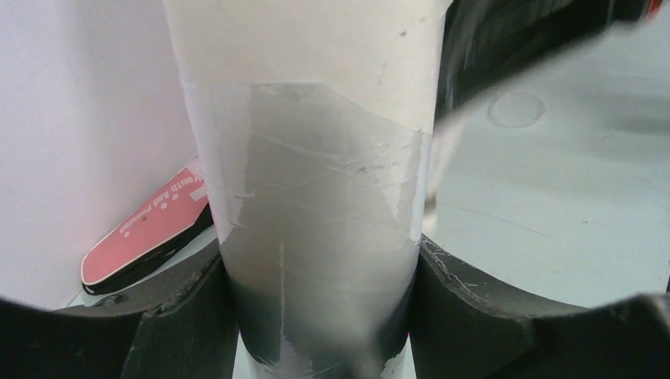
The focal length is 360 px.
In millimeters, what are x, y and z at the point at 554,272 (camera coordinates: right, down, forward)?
(219, 83, 354)

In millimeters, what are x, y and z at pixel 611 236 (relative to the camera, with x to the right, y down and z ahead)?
(277, 47, 354)

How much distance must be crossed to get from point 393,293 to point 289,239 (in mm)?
37

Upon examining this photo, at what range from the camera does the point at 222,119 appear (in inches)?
2.86

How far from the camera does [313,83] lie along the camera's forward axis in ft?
0.22

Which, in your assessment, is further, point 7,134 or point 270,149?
point 7,134

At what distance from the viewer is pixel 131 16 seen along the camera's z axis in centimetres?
57.0

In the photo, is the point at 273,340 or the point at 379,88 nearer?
the point at 379,88

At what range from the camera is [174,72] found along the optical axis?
646mm

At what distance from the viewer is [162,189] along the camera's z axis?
2.100 feet

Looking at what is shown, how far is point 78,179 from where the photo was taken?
0.57 m

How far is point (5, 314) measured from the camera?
39 millimetres

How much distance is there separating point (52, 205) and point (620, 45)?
2.864ft

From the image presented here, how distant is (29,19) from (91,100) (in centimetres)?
12.4

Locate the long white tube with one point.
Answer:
(310,154)

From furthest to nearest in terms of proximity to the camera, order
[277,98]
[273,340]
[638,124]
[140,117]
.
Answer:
1. [140,117]
2. [638,124]
3. [273,340]
4. [277,98]

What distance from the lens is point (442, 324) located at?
3.61 inches

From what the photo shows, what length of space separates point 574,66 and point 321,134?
566 millimetres
